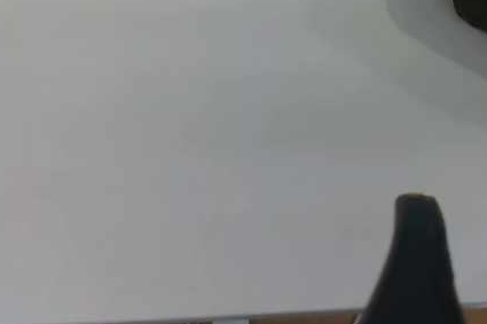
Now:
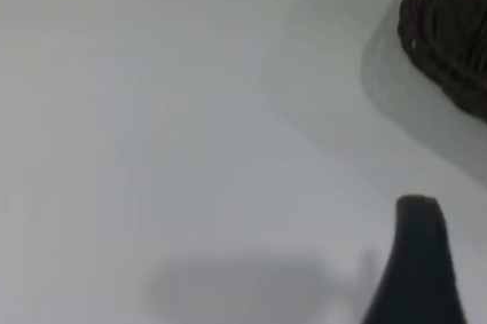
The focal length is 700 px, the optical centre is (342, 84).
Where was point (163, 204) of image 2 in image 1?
[230, 106]
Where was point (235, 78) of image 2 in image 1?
[286, 14]
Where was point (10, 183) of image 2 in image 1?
[109, 94]
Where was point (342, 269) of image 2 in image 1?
[379, 152]
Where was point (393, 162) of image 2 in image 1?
[418, 70]
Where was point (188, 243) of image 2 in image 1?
[251, 134]
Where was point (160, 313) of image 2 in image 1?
[230, 186]
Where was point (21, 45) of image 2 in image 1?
out of view
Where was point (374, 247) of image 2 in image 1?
[405, 135]
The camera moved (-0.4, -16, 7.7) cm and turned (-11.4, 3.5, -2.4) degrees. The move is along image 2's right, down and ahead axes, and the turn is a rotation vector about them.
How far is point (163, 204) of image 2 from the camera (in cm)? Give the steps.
Match in image 1: (230, 106)
Lens distortion: small
Without the rotation = (230, 106) rotated by (11.4, -3.5, 2.4) degrees = (186, -41)
Disparity in y = -41 - 204 = -245 px
Pixels from centre = -41 - 84 = -125 px
Depth = (focal length * move down - pixels from centre * move ahead) / disparity = (700 * (-16) - (-125) * 7.7) / (-245) = (-11200 - (-962.5)) / (-245) = -10237.5 / (-245) = 41.8 cm
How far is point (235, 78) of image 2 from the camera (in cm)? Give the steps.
Match in image 1: (286, 14)
Lens distortion: small
Without the rotation = (286, 14) rotated by (11.4, -3.5, 2.4) degrees = (245, -136)
Disparity in y = -136 - 78 = -214 px
Pixels from centre = -136 - 84 = -220 px
Depth = (focal length * move down - pixels from centre * move ahead) / disparity = (700 * (-16) - (-220) * 7.7) / (-214) = (-11200 - (-1694)) / (-214) = -9506 / (-214) = 44.4 cm
